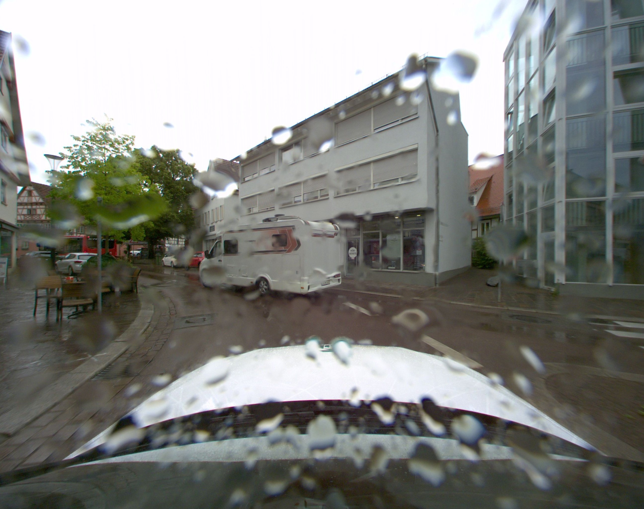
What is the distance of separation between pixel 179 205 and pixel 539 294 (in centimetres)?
3093

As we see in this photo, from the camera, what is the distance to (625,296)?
26.7 feet

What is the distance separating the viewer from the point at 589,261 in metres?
11.1

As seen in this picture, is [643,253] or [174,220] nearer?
[643,253]

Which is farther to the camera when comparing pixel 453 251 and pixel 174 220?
pixel 174 220

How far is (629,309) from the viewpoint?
6593 millimetres

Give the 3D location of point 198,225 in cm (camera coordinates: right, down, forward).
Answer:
(-1604, -341, 3013)

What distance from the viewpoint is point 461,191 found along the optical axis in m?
14.9

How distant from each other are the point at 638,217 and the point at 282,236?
12728mm

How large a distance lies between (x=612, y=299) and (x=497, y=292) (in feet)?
10.9

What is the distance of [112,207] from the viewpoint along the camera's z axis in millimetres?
9165

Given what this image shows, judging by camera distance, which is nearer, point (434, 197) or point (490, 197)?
point (434, 197)

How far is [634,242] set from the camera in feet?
29.5

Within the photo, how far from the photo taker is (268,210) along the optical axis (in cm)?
1743

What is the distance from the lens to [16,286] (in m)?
10.1

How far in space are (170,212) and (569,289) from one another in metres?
29.2

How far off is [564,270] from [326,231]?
1091 centimetres

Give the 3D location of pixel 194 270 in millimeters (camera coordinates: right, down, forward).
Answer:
(-10652, 1388, 19437)

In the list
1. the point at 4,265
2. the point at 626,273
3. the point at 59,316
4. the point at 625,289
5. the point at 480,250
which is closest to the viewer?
the point at 59,316

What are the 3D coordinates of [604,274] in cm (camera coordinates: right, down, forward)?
(962, 74, 835)

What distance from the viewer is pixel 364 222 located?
14.5 m

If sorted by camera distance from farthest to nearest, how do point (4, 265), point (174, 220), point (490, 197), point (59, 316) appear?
point (174, 220) > point (490, 197) > point (4, 265) > point (59, 316)

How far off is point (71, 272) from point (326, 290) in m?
16.8
